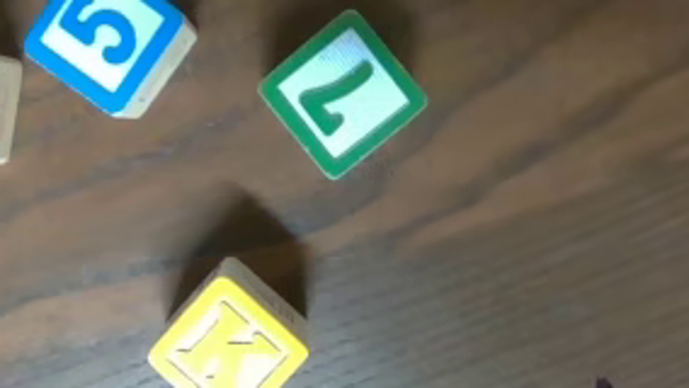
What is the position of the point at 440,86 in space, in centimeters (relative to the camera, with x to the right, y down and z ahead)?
(2.5, -3.0, 22.5)

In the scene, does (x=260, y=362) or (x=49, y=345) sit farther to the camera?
(x=49, y=345)

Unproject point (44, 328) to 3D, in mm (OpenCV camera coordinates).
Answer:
(-88, 40, 221)

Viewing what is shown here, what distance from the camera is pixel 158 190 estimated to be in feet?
0.72

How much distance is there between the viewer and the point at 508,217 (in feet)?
0.75

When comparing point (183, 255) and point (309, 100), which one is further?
point (183, 255)

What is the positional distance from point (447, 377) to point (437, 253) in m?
0.04

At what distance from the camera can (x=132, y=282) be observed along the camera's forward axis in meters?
0.22

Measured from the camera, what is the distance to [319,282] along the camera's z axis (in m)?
0.23

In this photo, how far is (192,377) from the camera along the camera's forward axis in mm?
194

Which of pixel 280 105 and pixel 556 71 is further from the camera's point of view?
pixel 556 71

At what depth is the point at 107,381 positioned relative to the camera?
0.22 meters

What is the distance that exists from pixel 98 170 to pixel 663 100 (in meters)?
0.16

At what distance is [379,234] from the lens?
22.6 cm

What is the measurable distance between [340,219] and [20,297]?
9.6cm

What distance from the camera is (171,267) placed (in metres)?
0.22

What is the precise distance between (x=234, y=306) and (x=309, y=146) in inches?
1.72

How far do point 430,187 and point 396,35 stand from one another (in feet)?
0.14

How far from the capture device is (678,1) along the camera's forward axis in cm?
22.9

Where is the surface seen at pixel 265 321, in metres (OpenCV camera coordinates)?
(-0.020, 0.032, 0.194)

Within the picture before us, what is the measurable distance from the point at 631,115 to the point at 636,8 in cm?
2.9
